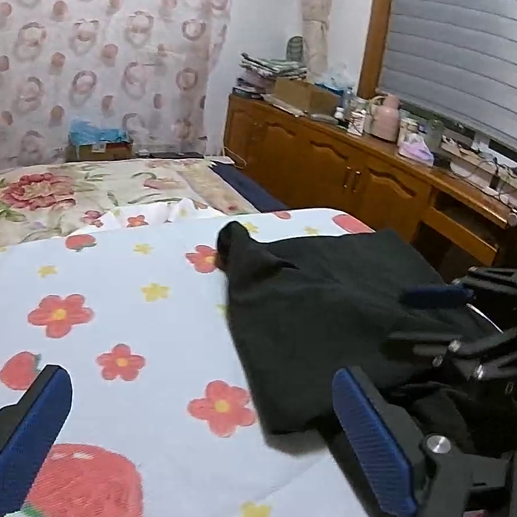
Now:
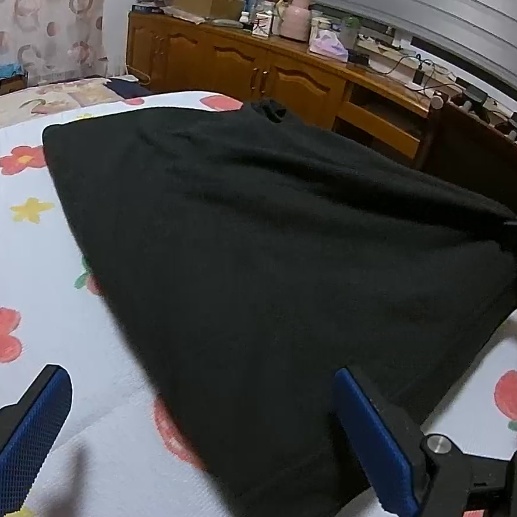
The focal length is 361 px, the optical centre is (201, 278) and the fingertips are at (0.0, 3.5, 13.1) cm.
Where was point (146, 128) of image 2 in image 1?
[317, 257]
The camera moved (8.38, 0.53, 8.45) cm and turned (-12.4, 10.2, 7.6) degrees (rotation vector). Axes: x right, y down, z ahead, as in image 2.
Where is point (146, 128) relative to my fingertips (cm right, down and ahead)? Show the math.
Same point in image 1: (317, 257)
Lens distortion: too large to triangulate
Depth by eye ≈ 26.6 cm
Right of the camera ≈ -4.4 cm
Down from the camera ≈ -11.8 cm
From the fingertips = (right, down, depth) - fingertips = (-4.4, -11.8, 26.6) - (0.0, 3.5, 13.1) = (-4.4, -15.3, 13.5) cm
Would closing now pinch that exact spot? no
